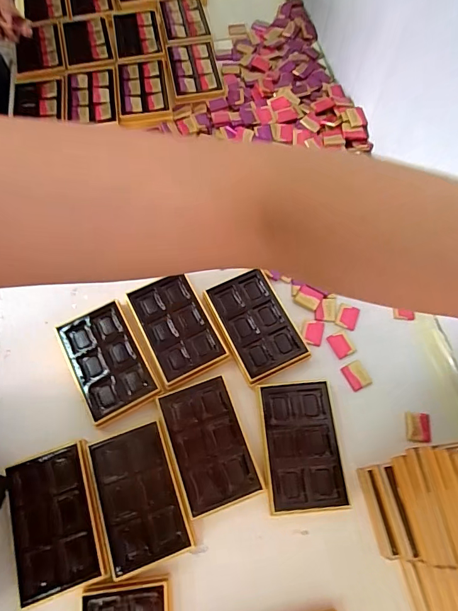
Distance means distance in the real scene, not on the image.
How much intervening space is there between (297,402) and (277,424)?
4.3 centimetres

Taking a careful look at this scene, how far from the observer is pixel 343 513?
20.14 inches

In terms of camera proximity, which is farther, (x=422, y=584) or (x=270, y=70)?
(x=270, y=70)

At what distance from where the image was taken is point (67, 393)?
617 mm

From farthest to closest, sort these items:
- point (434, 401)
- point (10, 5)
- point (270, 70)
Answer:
1. point (270, 70)
2. point (10, 5)
3. point (434, 401)

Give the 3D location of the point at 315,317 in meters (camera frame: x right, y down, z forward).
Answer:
(0.140, 0.019, 0.634)

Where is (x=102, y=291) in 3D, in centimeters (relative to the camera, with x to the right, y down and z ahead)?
(-21.5, -2.4, 67.0)

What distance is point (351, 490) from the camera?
535 mm

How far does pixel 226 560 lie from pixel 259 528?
5.7cm

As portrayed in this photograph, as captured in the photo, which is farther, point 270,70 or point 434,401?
point 270,70

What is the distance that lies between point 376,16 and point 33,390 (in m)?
0.890

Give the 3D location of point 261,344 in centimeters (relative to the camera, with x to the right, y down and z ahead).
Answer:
(4.9, 6.0, 59.5)

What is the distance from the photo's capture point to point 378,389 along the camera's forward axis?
589mm

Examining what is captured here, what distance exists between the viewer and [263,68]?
2.950 feet

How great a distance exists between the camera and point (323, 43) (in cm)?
92.2

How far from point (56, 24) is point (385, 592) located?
50.94 inches

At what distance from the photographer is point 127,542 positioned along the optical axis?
0.488 m

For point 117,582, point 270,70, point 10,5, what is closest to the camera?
point 117,582

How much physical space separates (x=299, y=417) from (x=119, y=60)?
843 mm

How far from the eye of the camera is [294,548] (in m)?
0.510

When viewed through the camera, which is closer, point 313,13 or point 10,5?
point 10,5

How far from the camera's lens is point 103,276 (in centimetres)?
19.2

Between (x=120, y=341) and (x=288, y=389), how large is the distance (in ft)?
0.854
